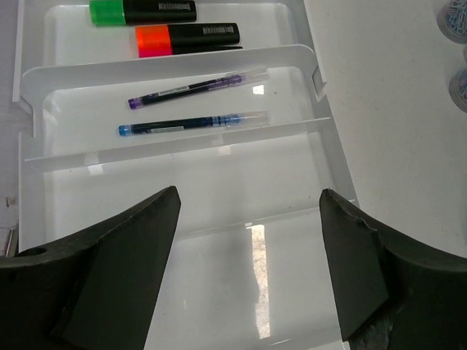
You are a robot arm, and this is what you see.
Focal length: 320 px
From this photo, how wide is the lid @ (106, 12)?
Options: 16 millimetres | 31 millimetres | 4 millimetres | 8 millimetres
31 millimetres
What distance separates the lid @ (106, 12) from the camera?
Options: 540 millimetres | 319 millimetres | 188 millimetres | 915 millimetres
319 millimetres
